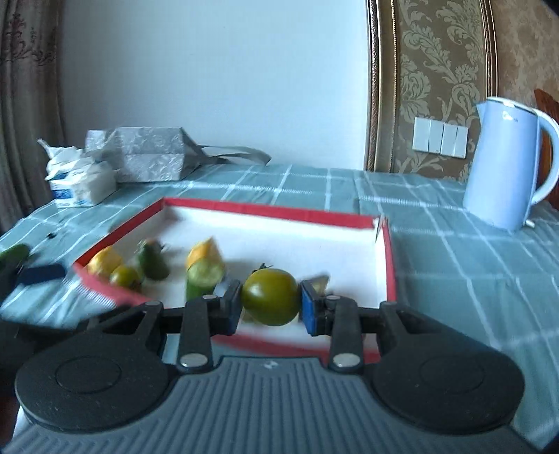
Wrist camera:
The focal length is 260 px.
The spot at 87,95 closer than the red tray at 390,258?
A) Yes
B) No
B) No

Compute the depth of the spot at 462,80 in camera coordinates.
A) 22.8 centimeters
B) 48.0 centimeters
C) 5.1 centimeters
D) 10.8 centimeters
B) 48.0 centimeters

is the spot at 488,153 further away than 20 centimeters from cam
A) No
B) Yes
B) Yes

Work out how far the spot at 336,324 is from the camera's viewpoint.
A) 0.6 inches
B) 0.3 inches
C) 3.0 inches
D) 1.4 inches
C) 3.0 inches

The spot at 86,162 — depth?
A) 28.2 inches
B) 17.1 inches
B) 17.1 inches

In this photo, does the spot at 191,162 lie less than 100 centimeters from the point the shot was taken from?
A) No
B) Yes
B) Yes

